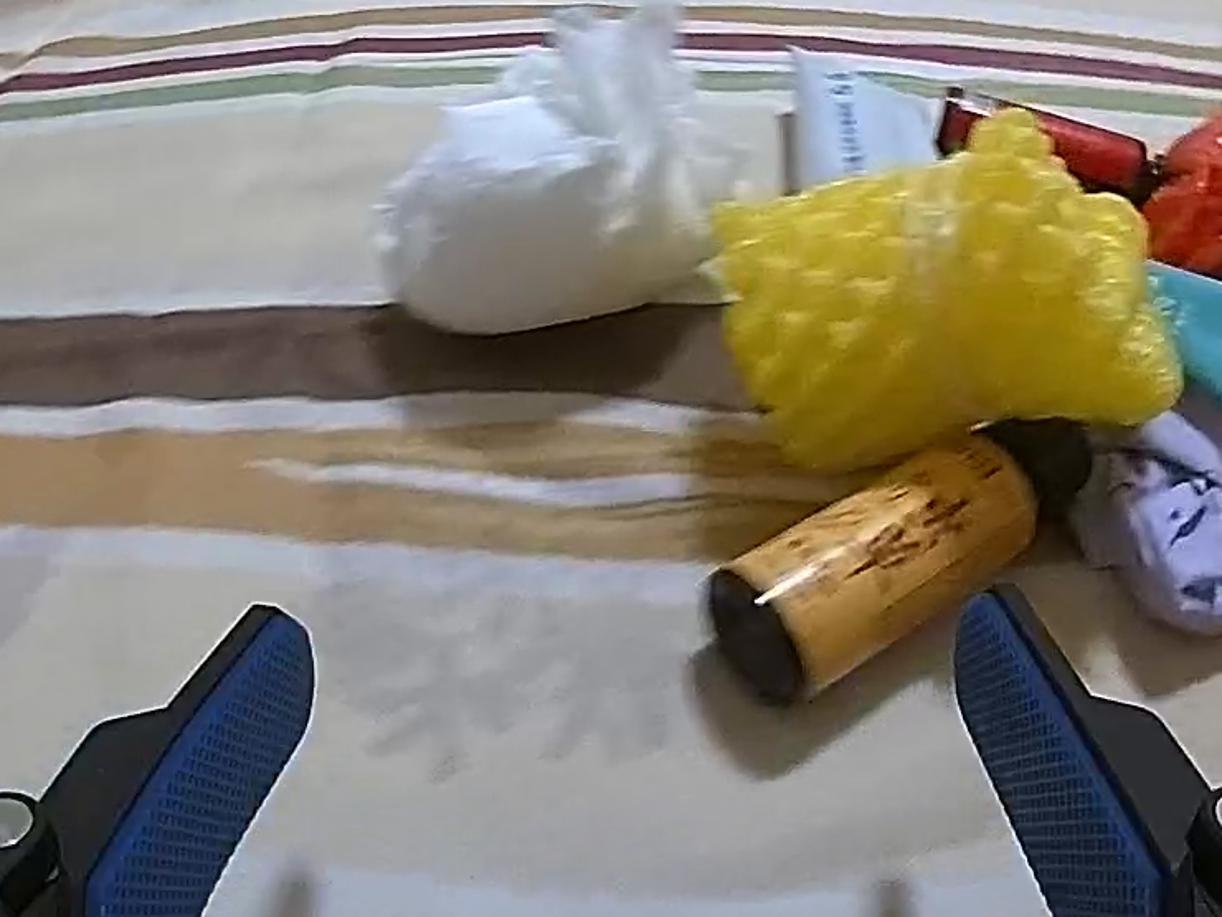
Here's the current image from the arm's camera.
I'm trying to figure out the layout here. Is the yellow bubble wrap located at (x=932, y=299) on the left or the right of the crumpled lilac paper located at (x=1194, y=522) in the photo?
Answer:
left
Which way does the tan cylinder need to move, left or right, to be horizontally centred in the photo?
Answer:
left
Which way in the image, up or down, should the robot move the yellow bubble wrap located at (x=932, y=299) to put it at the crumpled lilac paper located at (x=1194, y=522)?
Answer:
down
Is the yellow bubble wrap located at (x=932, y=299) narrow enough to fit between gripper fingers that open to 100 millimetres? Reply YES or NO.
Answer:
YES
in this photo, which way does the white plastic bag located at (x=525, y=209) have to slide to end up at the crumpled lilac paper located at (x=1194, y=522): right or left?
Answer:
right
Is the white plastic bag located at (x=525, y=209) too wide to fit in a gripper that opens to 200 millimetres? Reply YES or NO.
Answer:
NO
